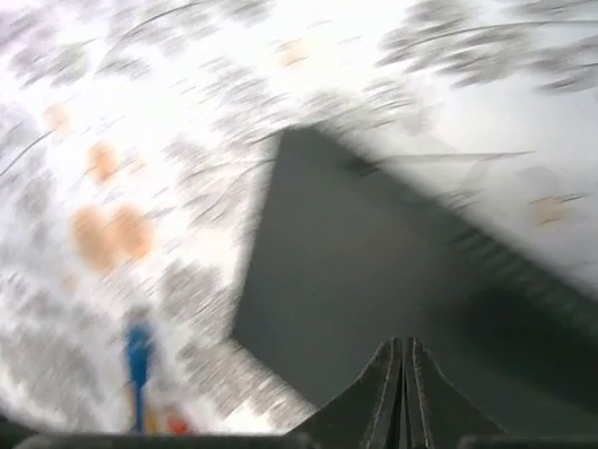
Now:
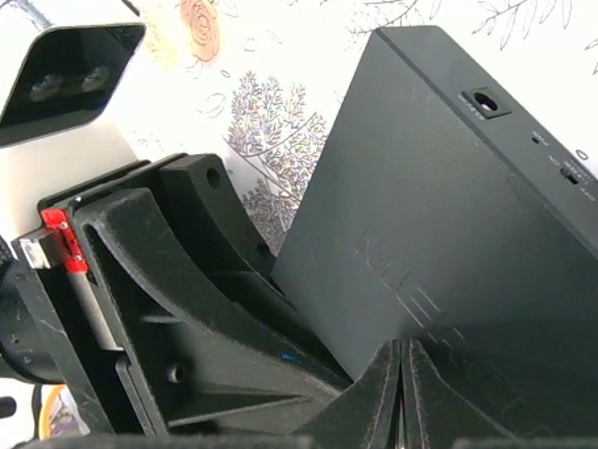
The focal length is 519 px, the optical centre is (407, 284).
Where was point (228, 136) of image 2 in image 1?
[158, 311]
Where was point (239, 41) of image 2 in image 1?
[161, 244]
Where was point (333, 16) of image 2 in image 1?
[225, 226]
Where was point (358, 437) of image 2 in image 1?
on the gripper
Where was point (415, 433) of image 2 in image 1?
on the gripper
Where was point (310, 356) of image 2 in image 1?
out of view
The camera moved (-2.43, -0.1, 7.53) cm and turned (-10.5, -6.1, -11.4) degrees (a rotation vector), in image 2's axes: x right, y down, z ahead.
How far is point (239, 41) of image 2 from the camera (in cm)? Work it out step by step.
Same point in image 1: (161, 244)
Lens distortion: small
Without the rotation = (161, 244) rotated by (10.5, 6.1, 11.4) degrees = (239, 107)
Parallax in y = 107 - 41 = 66 px
Pixels from centre = 107 - 284 = -177 px
Depth = (focal length · move down - pixels from centre · move ahead) / parallax = (519 · (-0.1) - (-177) · 7.53) / 66 = (-51.9 - (-1332.81)) / 66 = 1280.91 / 66 = 19.4 cm
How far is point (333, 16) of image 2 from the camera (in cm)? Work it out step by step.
Same point in image 1: (225, 226)
Lens distortion: small
Without the rotation = (225, 226) rotated by (10.5, 6.1, 11.4) degrees = (303, 100)
Parallax in y = 100 - 16 = 84 px
Pixels from centre = 100 - 284 = -184 px
Depth = (focal length · move down - pixels from centre · move ahead) / parallax = (519 · (-0.1) - (-184) · 7.53) / 84 = (-51.9 - (-1385.52)) / 84 = 1333.62 / 84 = 15.9 cm
